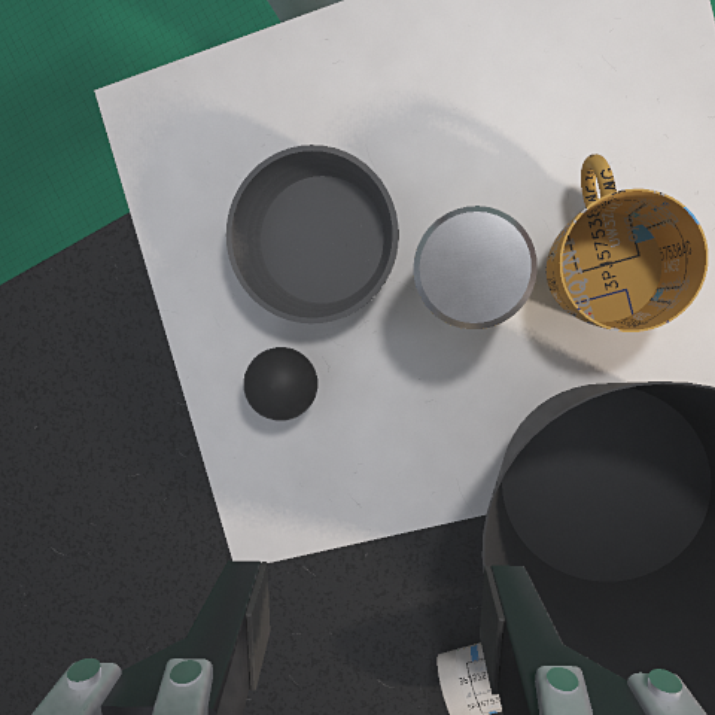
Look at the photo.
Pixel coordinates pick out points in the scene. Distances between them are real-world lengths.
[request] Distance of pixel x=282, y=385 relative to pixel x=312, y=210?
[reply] 13.9 cm
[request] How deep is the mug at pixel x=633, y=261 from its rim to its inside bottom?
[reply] 7.6 cm
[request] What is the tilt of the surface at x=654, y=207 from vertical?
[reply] 1 deg
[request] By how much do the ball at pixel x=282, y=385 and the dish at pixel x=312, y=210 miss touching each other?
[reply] 2.3 cm
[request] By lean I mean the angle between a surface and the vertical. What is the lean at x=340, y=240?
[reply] 90 deg
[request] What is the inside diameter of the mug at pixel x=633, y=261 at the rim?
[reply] 8.5 cm
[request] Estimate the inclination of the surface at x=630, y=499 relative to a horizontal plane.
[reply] 0 deg
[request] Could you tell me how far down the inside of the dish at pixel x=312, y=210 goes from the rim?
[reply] 3.5 cm
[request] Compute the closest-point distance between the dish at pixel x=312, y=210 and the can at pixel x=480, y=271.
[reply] 1.8 cm
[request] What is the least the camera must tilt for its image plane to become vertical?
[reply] 79 deg
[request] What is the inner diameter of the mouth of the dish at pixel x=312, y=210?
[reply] 11.9 cm
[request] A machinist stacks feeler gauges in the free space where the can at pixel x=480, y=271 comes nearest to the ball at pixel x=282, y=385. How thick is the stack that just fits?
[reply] 10.1 cm
